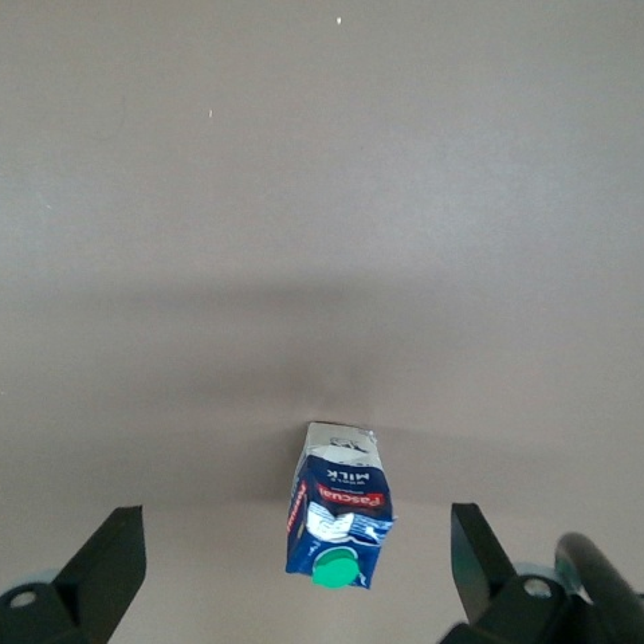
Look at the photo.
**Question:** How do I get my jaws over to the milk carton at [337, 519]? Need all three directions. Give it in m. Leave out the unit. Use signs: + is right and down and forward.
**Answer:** (0.016, 0.099, 0.187)

